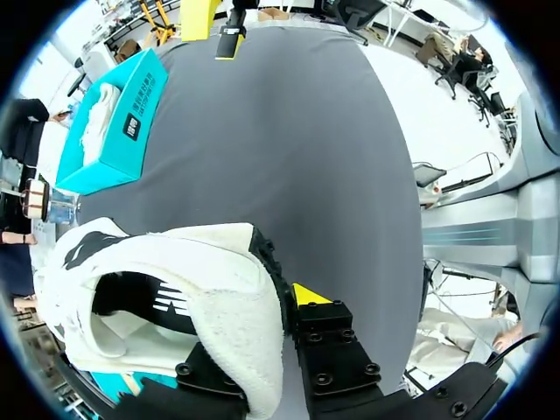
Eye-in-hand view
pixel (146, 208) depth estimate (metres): 0.335
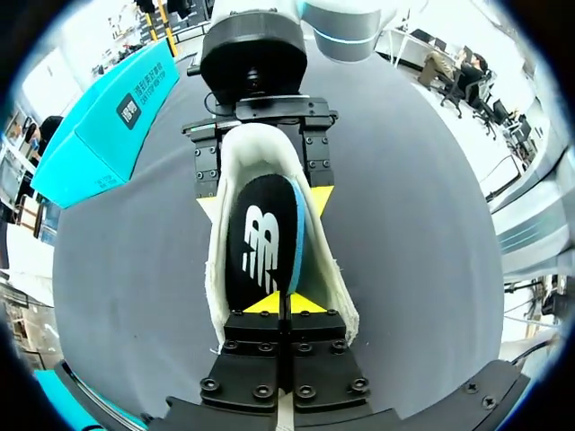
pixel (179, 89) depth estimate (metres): 0.317
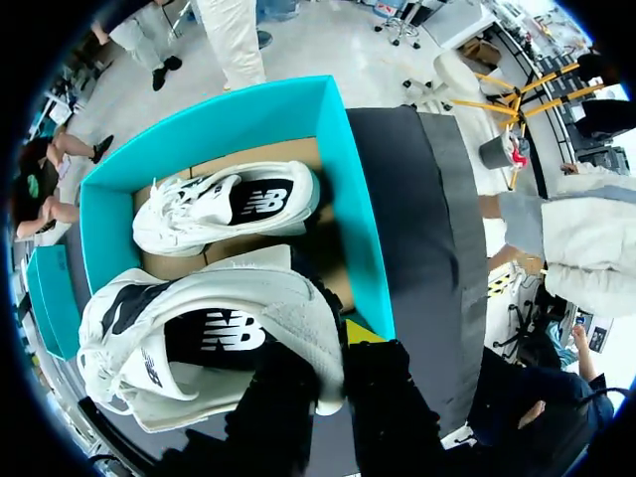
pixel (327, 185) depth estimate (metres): 0.299
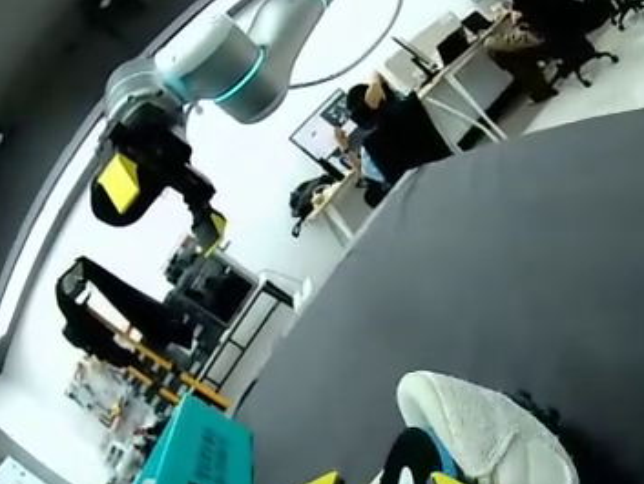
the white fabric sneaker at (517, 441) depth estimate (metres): 0.099
